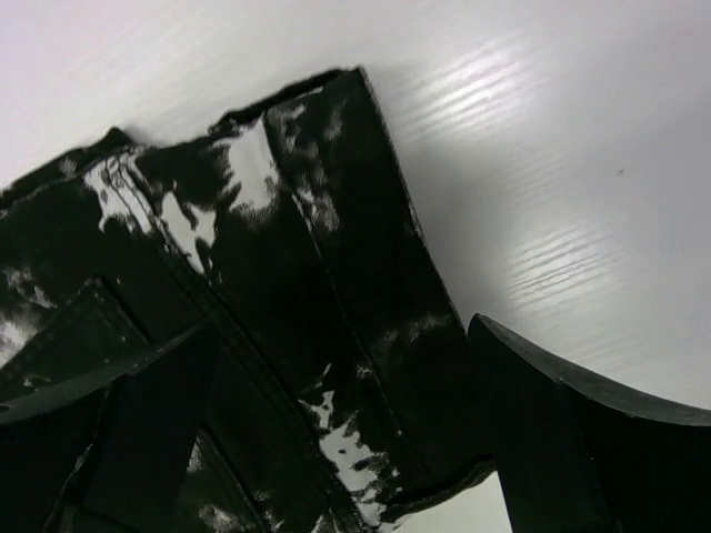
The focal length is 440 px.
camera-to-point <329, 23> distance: 0.177 metres
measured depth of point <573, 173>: 0.175 metres
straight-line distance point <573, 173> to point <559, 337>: 0.070 metres
